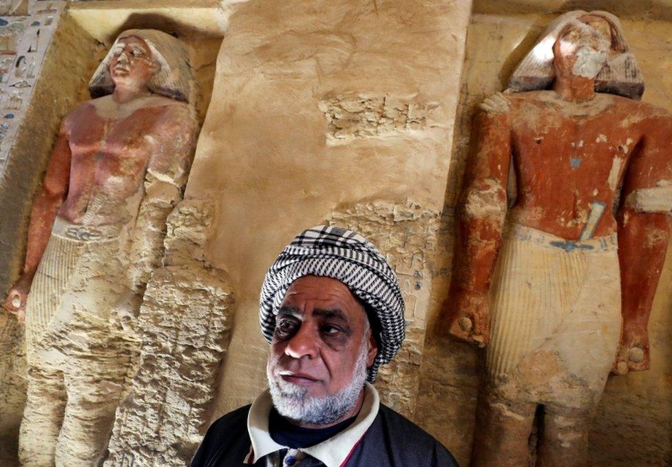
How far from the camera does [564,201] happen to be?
2.18 m

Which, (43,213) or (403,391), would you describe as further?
(43,213)

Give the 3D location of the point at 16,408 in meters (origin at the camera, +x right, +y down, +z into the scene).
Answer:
(-1.64, 0.90, 2.66)

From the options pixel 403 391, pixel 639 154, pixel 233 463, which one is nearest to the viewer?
pixel 233 463

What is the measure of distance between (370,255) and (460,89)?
4.61ft

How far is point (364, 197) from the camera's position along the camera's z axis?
205cm

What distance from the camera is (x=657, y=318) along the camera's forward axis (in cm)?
226

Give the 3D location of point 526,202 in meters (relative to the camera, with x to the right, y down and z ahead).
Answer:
(0.82, -0.13, 2.23)

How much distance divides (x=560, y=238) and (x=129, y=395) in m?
1.88

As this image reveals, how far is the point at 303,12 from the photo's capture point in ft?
7.86

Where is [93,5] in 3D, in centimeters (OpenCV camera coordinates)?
(-137, -129, 291)

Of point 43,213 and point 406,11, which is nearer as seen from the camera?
point 406,11

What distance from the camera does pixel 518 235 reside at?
221cm

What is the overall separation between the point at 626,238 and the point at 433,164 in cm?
91

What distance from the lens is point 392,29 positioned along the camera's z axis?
2.25 meters

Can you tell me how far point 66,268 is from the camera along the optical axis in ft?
8.11

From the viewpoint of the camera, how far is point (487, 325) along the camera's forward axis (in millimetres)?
2127

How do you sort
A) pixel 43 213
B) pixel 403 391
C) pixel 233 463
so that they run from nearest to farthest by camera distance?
pixel 233 463 → pixel 403 391 → pixel 43 213

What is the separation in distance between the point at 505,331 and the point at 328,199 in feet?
2.97

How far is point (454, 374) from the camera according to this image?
2.26m

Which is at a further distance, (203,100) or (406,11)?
(203,100)

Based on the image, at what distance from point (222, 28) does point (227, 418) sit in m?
2.12

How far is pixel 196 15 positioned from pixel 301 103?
0.97 meters
